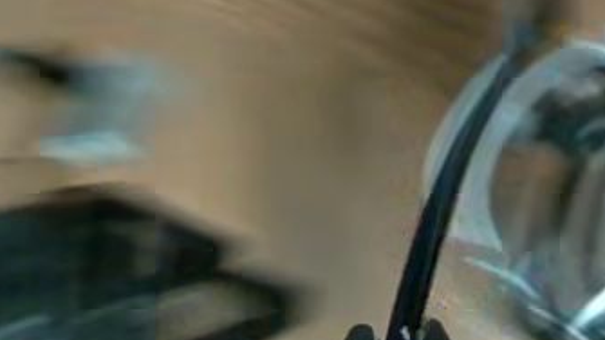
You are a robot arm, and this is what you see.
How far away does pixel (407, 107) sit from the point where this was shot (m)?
0.330 meters
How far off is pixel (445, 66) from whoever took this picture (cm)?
30.5 centimeters
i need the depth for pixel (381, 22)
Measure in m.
0.346 meters
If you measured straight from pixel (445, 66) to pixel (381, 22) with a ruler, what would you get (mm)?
59 millimeters
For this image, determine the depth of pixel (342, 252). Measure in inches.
15.2 inches
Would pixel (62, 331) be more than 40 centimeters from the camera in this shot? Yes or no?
no
